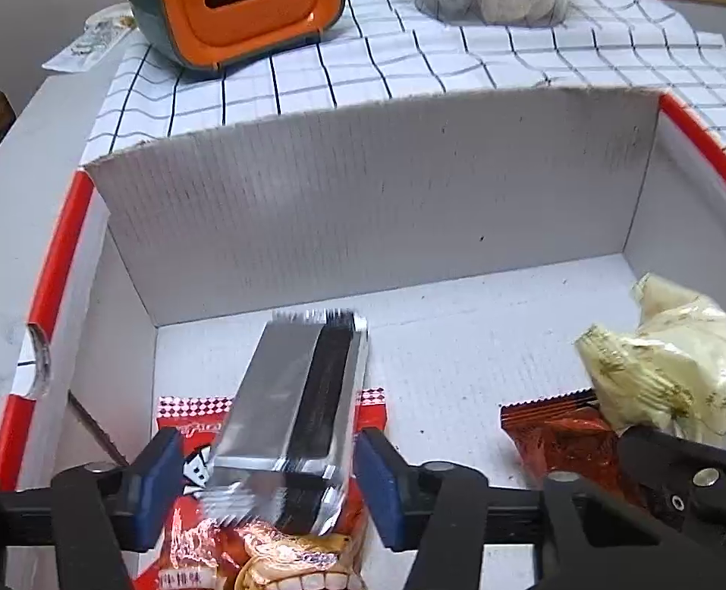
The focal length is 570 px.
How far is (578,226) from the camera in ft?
0.96

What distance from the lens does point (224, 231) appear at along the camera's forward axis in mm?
261

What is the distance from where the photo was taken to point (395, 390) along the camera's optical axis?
263mm

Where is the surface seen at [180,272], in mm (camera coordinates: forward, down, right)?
(272, -11, -90)

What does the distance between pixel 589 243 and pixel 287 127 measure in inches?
7.02

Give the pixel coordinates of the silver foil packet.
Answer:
(292, 399)

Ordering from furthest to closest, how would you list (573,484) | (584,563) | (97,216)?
(97,216), (573,484), (584,563)

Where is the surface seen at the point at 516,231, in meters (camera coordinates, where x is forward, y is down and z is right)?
(0.288, -0.033, 0.080)

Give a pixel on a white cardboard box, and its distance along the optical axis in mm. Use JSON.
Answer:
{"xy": [353, 194], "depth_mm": 260}

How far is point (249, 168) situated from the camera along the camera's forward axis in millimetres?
243

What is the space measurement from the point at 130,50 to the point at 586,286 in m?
0.52

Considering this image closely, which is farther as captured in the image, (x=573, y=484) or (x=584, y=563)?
(x=573, y=484)

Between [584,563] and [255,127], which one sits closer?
[584,563]

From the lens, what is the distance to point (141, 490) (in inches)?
3.66

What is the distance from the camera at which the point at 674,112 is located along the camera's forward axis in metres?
0.23

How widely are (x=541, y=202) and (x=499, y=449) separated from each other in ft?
0.41

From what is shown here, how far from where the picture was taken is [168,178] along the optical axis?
0.24m

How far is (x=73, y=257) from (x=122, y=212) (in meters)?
0.05

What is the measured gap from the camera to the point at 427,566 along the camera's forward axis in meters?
0.07

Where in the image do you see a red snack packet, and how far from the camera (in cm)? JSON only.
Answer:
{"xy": [269, 566], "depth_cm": 17.8}
